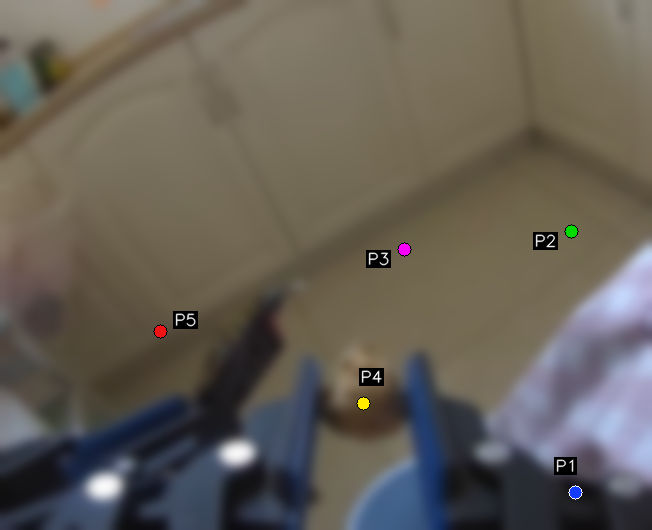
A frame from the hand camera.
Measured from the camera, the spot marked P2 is 40.5 inches away.
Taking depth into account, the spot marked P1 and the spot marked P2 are 44.7 inches apart.
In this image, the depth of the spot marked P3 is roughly 47.8 inches.
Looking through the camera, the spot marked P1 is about 2.8 inches away.
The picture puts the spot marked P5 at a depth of 46.2 inches.
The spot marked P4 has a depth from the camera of 4.3 inches.
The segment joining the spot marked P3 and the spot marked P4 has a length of 44.3 inches.
